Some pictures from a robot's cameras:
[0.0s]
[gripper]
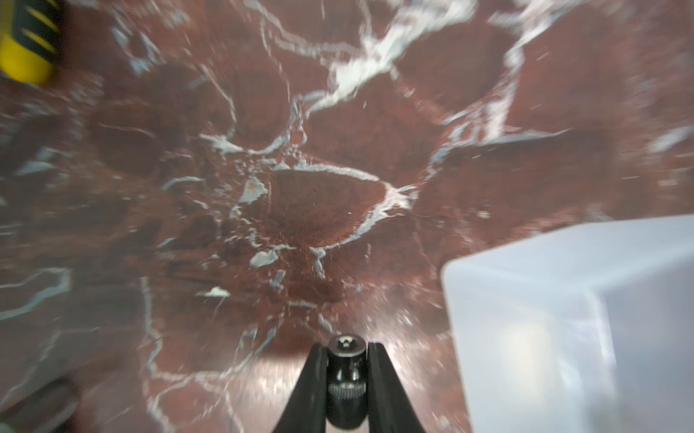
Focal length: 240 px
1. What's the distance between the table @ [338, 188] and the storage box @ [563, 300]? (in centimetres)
About 14.4 cm.
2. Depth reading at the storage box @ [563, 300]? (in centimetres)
About 14.1 cm.
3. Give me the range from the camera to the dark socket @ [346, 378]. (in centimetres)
About 7.3 cm.
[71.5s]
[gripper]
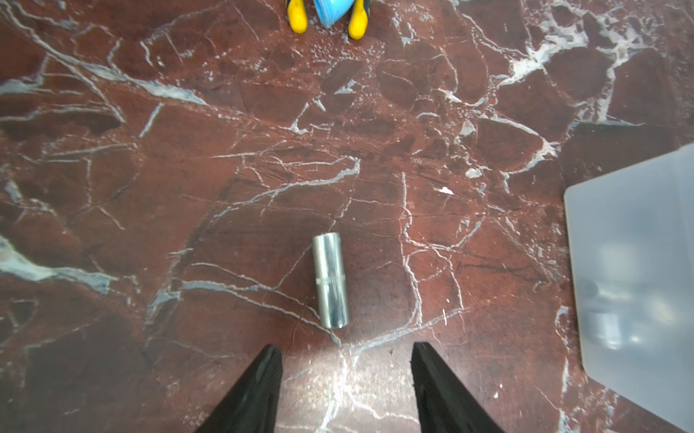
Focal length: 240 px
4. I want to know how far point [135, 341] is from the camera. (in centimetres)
About 12.4 cm.
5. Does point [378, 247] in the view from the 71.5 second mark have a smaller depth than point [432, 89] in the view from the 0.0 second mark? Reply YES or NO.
NO.
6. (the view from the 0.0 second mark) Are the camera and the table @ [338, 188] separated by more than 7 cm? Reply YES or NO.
YES.
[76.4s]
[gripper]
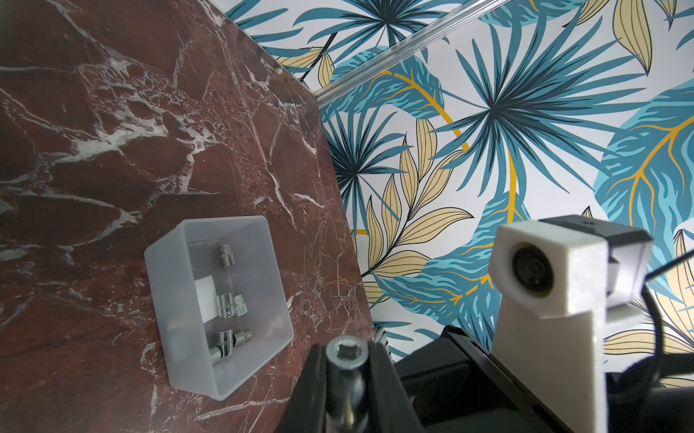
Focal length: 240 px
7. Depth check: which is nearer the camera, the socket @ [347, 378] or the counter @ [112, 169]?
The socket.
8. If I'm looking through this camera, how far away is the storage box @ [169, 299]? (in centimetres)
About 21.7 cm.
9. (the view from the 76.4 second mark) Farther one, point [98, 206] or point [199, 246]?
Point [199, 246].
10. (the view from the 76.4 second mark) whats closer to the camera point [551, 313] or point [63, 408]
Point [551, 313].
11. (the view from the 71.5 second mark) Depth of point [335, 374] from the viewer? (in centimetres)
About 14.1 cm.
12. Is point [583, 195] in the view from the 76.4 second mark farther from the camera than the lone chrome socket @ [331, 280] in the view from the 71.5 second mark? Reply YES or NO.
YES.
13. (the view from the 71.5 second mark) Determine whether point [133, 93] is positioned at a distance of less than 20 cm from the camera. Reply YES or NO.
YES.
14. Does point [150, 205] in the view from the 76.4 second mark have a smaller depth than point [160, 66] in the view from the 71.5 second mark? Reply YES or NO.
NO.
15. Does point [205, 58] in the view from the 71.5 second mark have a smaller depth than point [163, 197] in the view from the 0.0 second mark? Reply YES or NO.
NO.
